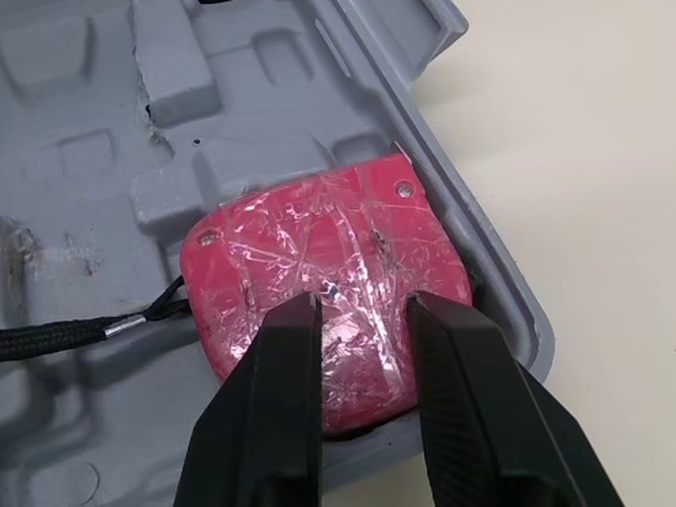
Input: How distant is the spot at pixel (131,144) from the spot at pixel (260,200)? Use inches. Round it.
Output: 2 inches
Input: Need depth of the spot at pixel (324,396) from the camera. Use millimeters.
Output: 93 millimeters
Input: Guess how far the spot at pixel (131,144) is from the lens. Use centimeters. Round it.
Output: 14 centimeters
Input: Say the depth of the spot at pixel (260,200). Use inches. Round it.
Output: 4 inches
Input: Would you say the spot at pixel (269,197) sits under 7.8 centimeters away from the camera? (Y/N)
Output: N
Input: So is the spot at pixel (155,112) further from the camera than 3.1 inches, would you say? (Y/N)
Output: Y
